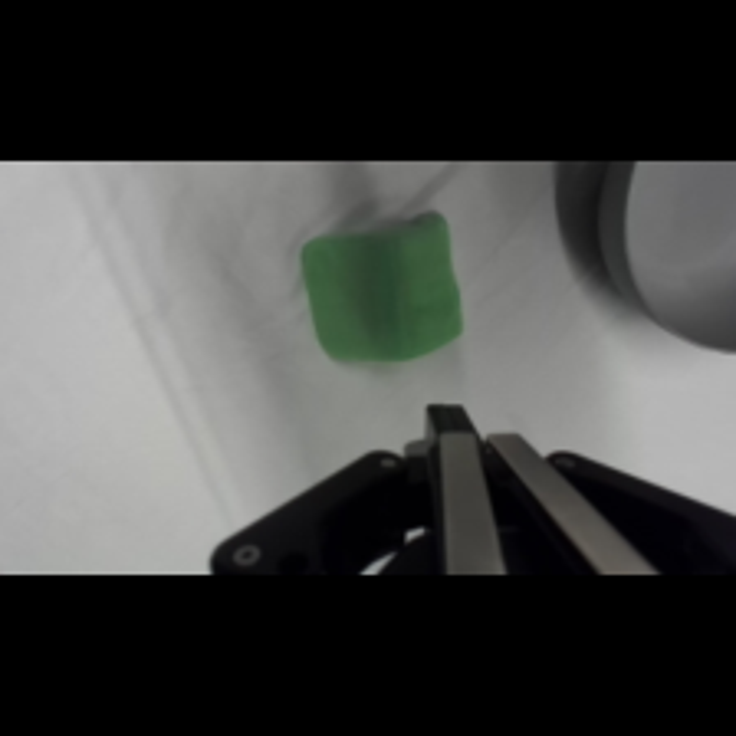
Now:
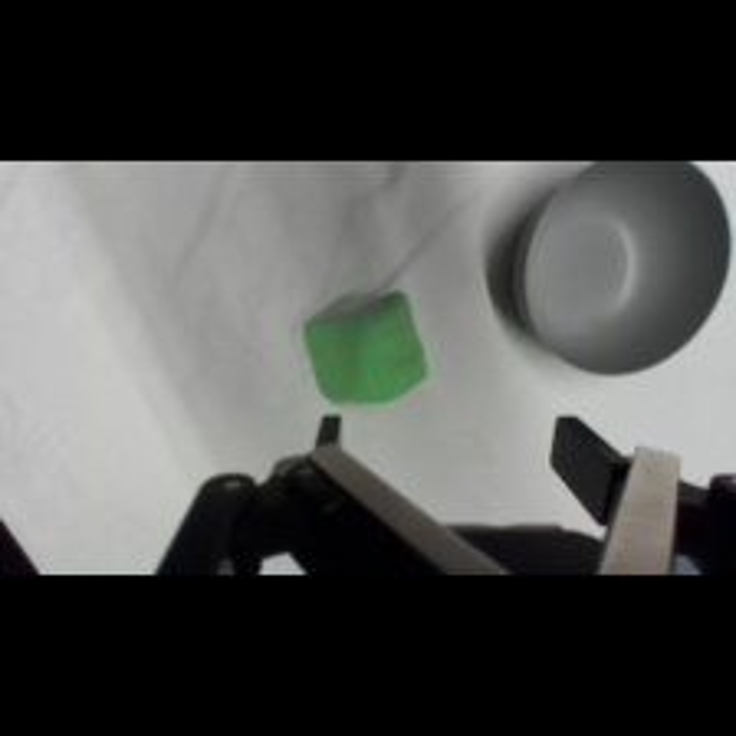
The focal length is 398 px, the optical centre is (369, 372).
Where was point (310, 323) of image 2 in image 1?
[310, 246]
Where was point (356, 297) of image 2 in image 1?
[376, 215]
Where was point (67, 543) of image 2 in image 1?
[3, 501]
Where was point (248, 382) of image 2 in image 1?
[225, 322]
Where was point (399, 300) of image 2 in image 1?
[434, 224]
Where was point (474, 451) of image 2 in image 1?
hidden
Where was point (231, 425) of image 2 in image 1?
[203, 376]
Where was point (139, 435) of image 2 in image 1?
[86, 378]
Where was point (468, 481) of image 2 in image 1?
hidden
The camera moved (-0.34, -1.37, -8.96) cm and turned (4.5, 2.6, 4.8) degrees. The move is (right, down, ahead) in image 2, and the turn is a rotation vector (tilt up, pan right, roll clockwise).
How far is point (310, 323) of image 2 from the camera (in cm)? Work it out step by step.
Match in image 1: (310, 246)
Lens distortion: small
Without the rotation = (310, 246) rotated by (-4.5, -2.6, -4.8) degrees = (284, 285)
Disparity in y = 285 − 323 = -38 px
Pixels from centre = 285 − 372 = -87 px
Depth = (focal length × move down − pixels from centre × move ahead) / disparity = (398 × (-1.37) − (-87) × (-8.96)) / (-38) = (-545.26 − 779.52) / (-38) = -1324.78 / (-38) = 34.9 cm
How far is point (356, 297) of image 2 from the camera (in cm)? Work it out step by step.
Match in image 1: (376, 215)
Lens distortion: small
Without the rotation = (376, 215) rotated by (-4.5, -2.6, -4.8) degrees = (346, 251)
Disparity in y = 251 − 297 = -46 px
Pixels from centre = 251 − 372 = -121 px
Depth = (focal length × move down − pixels from centre × move ahead) / disparity = (398 × (-1.37) − (-121) × (-8.96)) / (-46) = (-545.26 − 1084.16) / (-46) = -1629.42 / (-46) = 35.4 cm
